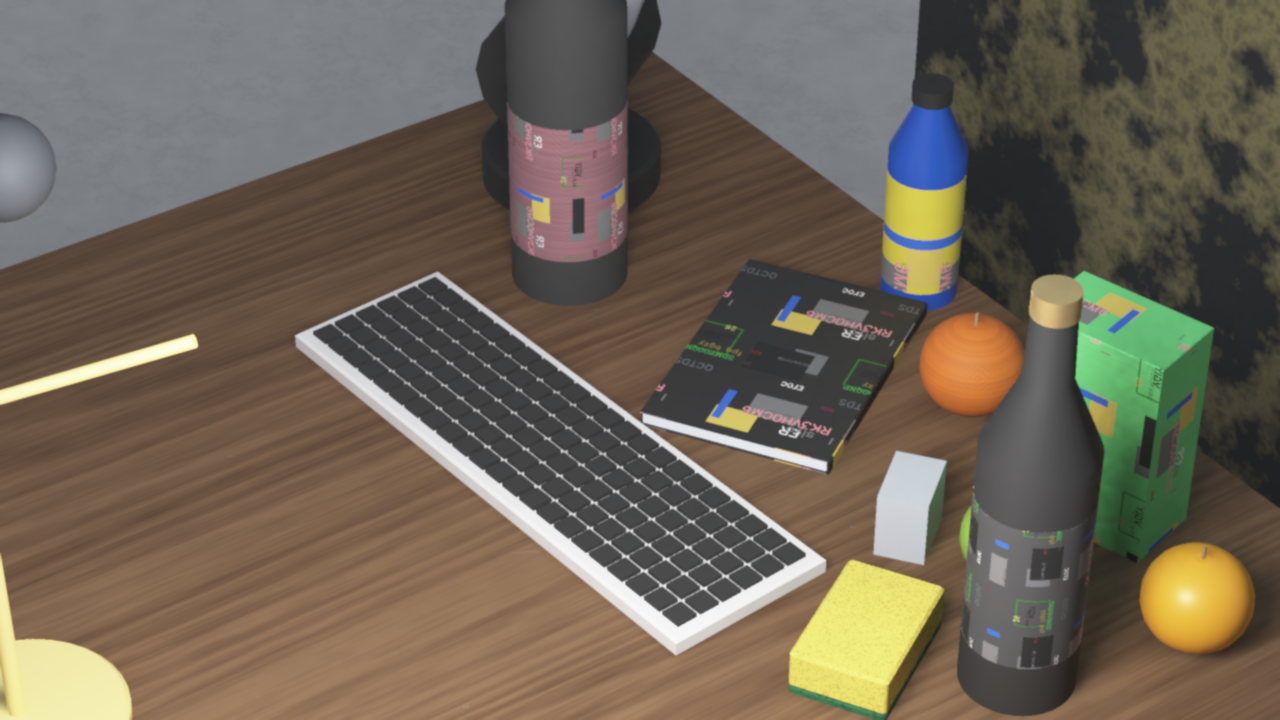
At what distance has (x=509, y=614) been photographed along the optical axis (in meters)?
1.907

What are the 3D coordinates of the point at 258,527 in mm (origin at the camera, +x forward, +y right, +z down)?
(1978, -259, 114)

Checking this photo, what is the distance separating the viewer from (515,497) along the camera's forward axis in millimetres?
1983

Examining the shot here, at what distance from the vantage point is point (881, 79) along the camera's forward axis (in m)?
4.076

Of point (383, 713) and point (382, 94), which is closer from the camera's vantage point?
point (383, 713)

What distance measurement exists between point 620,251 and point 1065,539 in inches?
21.59

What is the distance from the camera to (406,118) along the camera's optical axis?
13.090ft

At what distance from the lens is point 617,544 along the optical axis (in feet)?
6.359

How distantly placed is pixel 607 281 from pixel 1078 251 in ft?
1.996

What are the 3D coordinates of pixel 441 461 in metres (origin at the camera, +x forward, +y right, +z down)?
(2.028, -0.138, 0.071)

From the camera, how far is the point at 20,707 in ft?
5.921

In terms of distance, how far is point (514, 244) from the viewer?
2.188m

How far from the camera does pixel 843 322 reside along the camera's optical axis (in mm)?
2152

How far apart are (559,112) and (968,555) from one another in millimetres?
490

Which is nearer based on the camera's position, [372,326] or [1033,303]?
[1033,303]

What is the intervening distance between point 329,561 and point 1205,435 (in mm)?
939
